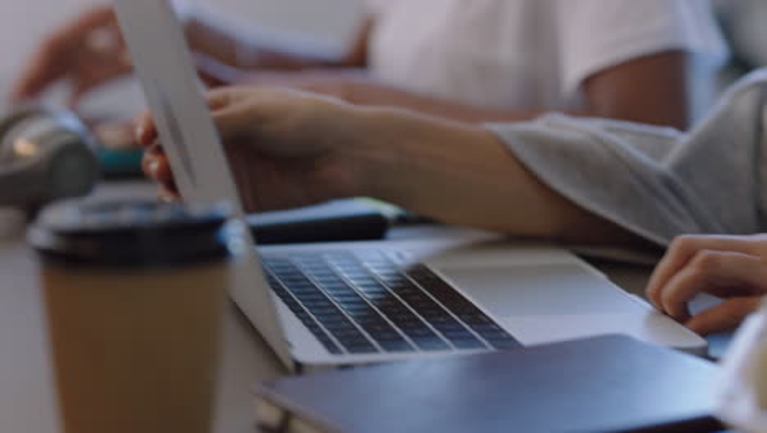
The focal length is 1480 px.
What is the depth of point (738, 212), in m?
1.065
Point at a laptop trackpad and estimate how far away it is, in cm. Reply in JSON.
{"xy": [540, 289], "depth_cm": 94.8}
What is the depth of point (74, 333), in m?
0.646
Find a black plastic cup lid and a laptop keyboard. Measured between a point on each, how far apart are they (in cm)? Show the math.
Black plastic cup lid: pixel (130, 233), depth ≈ 63.6 cm
Laptop keyboard: pixel (377, 304), depth ≈ 89.4 cm
Difference across the image ≈ 11.5 cm
Depth difference = 89.4 - 63.6 = 25.8 cm
Straight-line distance = sqrt(difference across the image^2 + depth difference^2) = sqrt(11.5^2 + 25.8^2) = 28.2 cm
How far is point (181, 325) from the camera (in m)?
0.649
